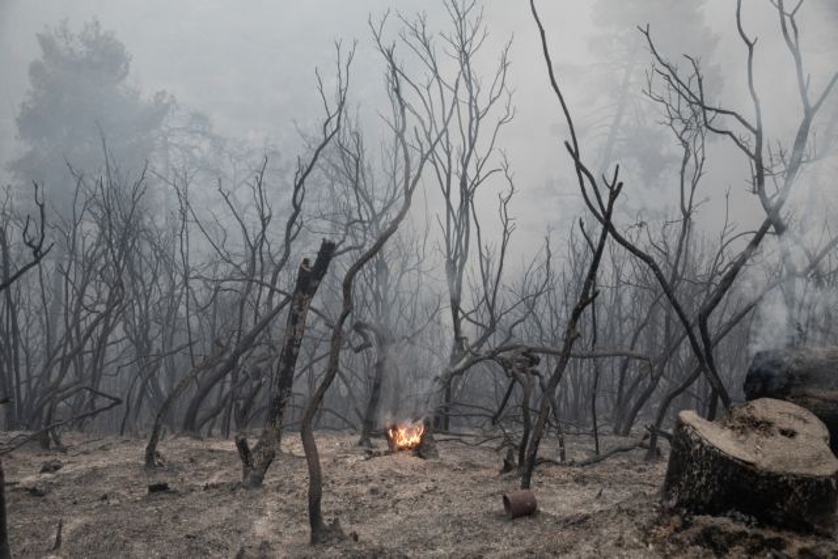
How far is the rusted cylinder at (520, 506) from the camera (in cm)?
335.6
